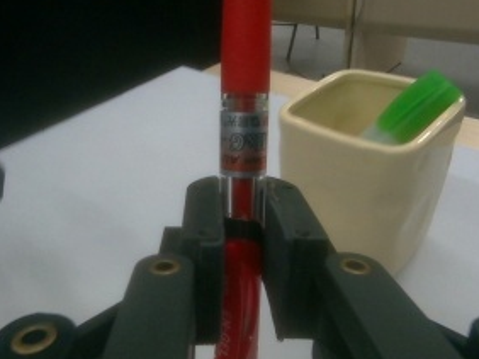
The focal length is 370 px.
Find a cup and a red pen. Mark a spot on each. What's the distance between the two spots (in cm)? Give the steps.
Cup: pixel (367, 182), depth ≈ 18.9 cm
Red pen: pixel (250, 108), depth ≈ 8.7 cm
Difference across the image ≈ 7.5 cm
Depth difference = 18.9 - 8.7 = 10.2 cm
Total distance = sqrt(difference across the image^2 + depth difference^2) = sqrt(7.5^2 + 10.2^2) = 12.7 cm
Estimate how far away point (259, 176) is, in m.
0.091
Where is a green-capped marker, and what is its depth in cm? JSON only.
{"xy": [430, 94], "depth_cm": 20.0}
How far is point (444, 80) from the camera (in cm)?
20.0
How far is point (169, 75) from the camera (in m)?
0.583
